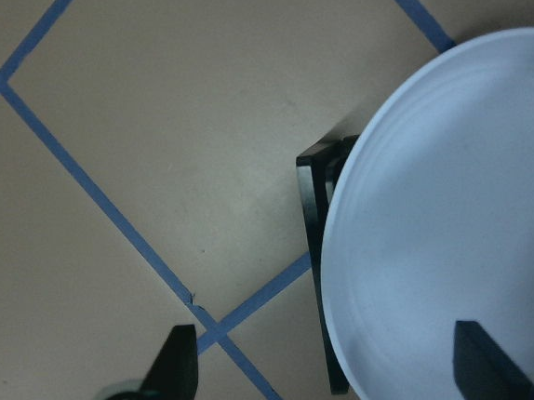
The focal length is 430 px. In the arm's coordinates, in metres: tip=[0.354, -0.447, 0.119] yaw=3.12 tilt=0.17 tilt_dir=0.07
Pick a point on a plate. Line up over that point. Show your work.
Plate: at (455, 222)
Where the gripper would land: (329, 302)
Gap right in the picture ≈ 0.063 m
Gap up in the picture ≈ 0.023 m
Picture right, in the arm's axes = (cos(yaw), sin(yaw)) = (cos(3.12), sin(3.12)) = (-1.000, 0.022)
Picture up, in the arm's axes = (-sin(yaw), cos(yaw)) = (-0.022, -1.000)
Move = gap right × picture right + gap up × picture up = 0.063 × (-1.000, 0.022) + 0.023 × (-0.022, -1.000) = (-0.064, -0.022) m
New position = tip + move = (0.354, -0.447) + (-0.064, -0.022) = (0.290, -0.469) m
Length of the move = √((-0.064)² + (-0.022)²) = 0.068 m
Lined up already (within 0.02 m)? 0.068 ≥ 0.02, so no
